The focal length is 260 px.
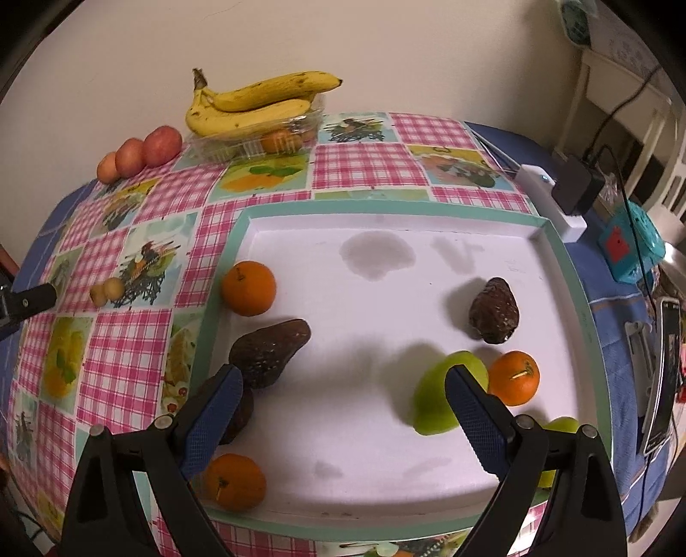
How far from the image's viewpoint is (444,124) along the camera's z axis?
350 mm

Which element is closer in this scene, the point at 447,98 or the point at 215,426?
the point at 215,426

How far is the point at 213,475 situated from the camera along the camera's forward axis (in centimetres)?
10.7

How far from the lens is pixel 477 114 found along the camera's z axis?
0.363m

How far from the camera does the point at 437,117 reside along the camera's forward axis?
1.194ft

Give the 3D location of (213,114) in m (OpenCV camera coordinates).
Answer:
(-0.169, -0.238, 0.257)

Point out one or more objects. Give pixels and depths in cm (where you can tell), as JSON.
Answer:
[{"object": "black plug", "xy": [558, 193], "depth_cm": 21.2}, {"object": "white tray", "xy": [429, 214], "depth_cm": 21.1}, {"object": "phone", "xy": [663, 373]}, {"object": "teal box", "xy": [647, 238]}, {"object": "green mango", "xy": [433, 399], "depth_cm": 12.6}]

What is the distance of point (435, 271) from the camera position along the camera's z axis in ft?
0.655

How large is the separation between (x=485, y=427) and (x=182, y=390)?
19.3 centimetres

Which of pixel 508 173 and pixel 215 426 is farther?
pixel 508 173

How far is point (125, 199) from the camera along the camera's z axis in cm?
29.5

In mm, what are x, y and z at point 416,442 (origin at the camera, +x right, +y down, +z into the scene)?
(46, 91, 139)

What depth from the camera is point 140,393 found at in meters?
0.158

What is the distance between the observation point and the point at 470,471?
4.92 inches

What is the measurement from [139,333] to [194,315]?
0.064 metres

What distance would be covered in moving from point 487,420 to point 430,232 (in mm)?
182

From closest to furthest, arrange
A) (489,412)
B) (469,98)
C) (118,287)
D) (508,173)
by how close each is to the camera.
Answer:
(489,412)
(118,287)
(508,173)
(469,98)

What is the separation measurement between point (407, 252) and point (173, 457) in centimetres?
20.4
